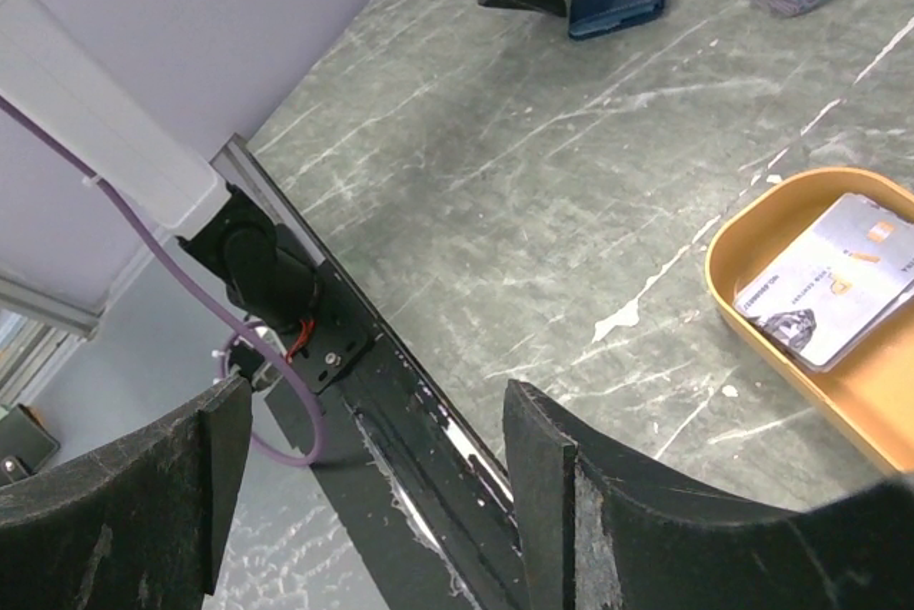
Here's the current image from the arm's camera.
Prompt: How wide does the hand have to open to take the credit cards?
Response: 6.1 centimeters wide.

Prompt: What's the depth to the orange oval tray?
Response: Roughly 35.8 centimeters from the viewpoint.

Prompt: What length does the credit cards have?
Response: About 8.6 centimeters.

